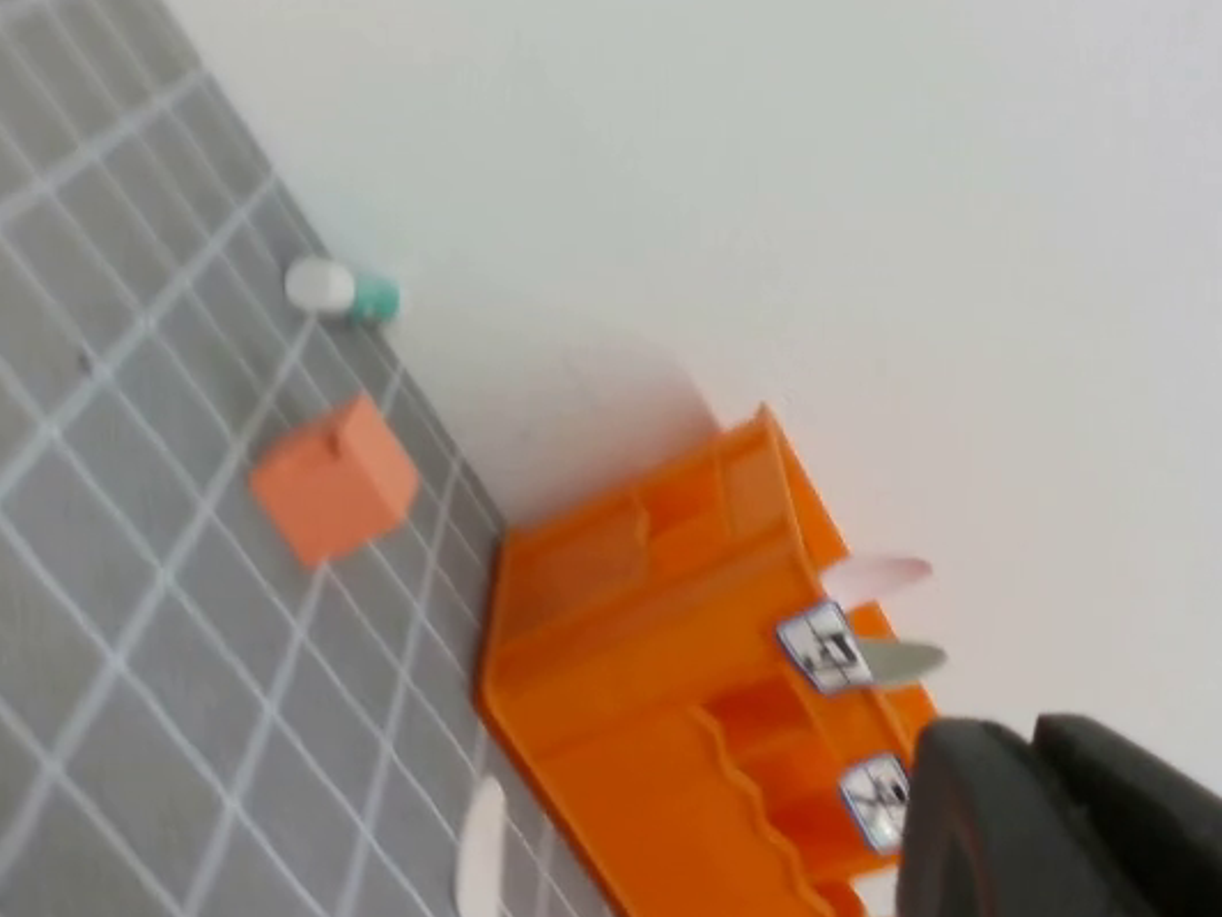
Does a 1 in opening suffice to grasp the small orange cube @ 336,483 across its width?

nope

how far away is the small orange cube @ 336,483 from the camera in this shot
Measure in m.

0.434 m

